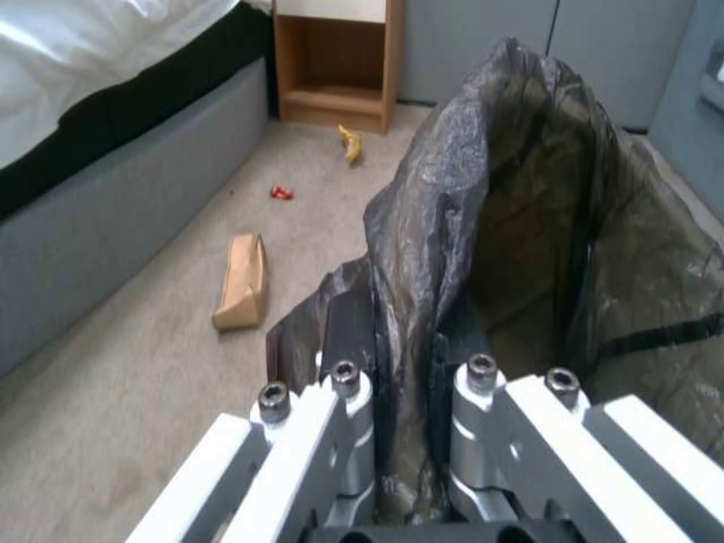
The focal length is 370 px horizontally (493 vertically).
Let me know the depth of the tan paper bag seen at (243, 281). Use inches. 27.8 in
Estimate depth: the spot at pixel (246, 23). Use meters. 1.076 m
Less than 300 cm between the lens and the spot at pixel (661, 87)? Yes
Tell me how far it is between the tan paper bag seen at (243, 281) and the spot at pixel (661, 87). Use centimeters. 155.8 cm
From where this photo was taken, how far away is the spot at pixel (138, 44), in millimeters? 658 mm
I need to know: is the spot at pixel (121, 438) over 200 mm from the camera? Yes
